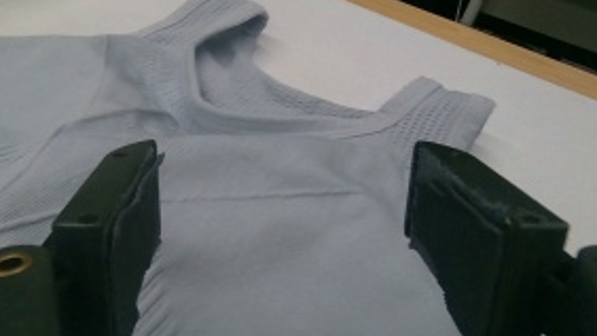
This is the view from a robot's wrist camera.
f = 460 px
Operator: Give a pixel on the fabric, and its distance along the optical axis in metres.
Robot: (9, 102), 0.200 m
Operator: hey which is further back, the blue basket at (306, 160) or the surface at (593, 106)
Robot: I can't tell, because I don't see any blue basket.
